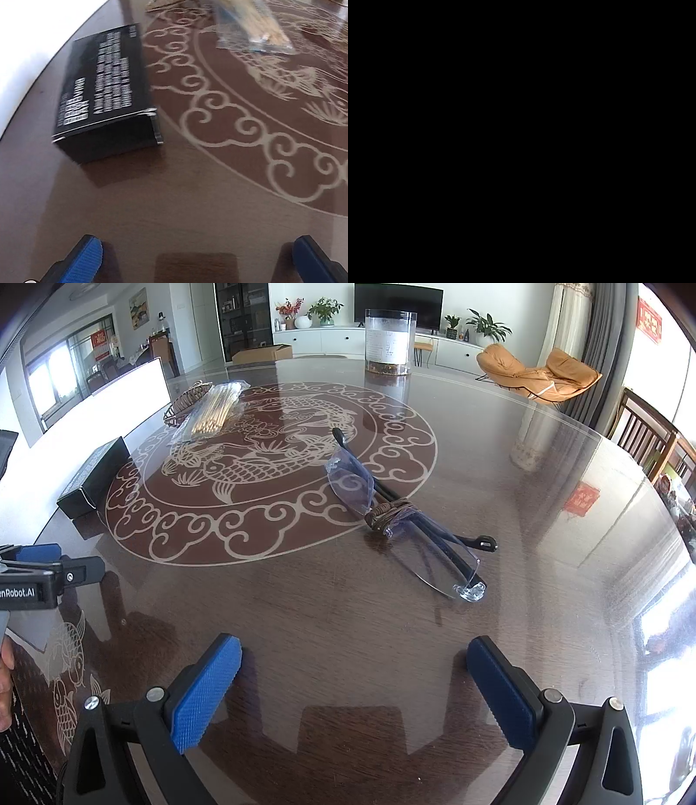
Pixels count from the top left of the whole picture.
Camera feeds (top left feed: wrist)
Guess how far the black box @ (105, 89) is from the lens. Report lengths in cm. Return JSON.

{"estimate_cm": 12.5}

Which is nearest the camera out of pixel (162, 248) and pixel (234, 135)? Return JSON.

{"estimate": "pixel (162, 248)"}

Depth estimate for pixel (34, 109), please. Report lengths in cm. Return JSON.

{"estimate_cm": 17.8}

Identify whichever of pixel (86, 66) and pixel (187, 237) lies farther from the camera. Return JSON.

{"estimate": "pixel (86, 66)"}

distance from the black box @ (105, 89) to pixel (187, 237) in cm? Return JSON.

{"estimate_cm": 9.3}

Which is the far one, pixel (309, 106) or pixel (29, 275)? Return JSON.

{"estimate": "pixel (309, 106)"}

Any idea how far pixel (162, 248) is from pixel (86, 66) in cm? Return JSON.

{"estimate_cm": 12.3}

